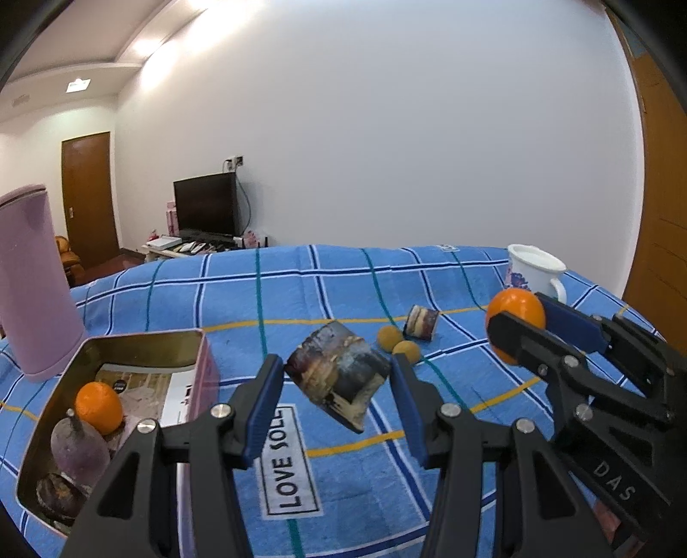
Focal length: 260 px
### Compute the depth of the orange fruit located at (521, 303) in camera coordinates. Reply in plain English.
From the viewpoint of this photo, the orange fruit located at (521, 303) is 10.8 cm away.

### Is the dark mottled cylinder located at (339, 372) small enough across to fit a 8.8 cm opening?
yes

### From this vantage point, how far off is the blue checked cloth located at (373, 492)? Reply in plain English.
Looking through the camera, the blue checked cloth located at (373, 492) is about 12.9 cm away.

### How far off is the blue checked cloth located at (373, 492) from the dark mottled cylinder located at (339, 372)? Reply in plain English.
Between the dark mottled cylinder located at (339, 372) and the blue checked cloth located at (373, 492), the distance is 9.9 cm.

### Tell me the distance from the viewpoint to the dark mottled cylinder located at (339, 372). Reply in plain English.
Relative to the camera, the dark mottled cylinder located at (339, 372) sits at a depth of 10.3 cm.

